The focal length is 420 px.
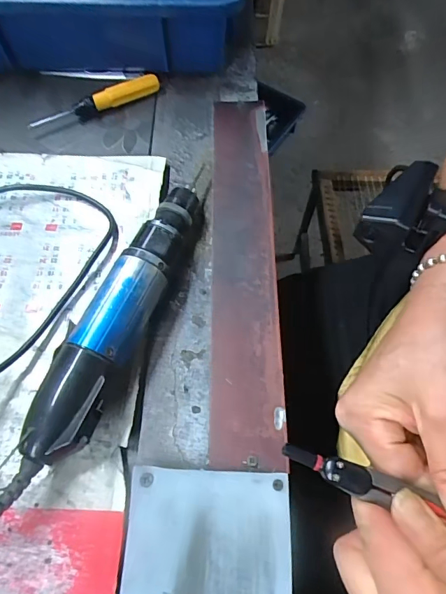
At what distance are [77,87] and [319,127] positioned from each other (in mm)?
994

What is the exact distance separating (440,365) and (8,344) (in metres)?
0.274

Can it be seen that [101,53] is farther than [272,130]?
No

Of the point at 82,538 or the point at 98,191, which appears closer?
the point at 82,538

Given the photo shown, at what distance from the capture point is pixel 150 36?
1.279 ft

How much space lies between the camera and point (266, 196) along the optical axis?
357 mm

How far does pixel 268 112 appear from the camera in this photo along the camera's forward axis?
1.232 m

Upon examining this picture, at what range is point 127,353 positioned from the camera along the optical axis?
267mm

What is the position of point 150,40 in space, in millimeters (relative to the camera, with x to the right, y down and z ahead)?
(-68, -241, 399)

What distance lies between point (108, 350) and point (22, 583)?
0.451 ft

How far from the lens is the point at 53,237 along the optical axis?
33.9 centimetres

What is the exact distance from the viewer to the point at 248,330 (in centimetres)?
30.3

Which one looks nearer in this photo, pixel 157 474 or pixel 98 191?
pixel 157 474

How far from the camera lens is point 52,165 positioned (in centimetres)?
37.0

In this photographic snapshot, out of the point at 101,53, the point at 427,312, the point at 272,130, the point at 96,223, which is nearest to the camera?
the point at 427,312

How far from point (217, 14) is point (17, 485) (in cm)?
37.7

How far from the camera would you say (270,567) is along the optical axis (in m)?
0.236

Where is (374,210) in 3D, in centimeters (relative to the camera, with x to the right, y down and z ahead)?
(9.1, -5.2, 25.4)

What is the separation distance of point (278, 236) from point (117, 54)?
70.8 cm

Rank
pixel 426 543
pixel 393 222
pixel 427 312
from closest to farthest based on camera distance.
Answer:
1. pixel 426 543
2. pixel 427 312
3. pixel 393 222

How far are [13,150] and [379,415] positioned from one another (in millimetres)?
367

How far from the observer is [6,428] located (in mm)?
276

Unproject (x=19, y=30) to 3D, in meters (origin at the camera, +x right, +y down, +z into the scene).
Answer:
(-0.187, -0.244, 0.388)
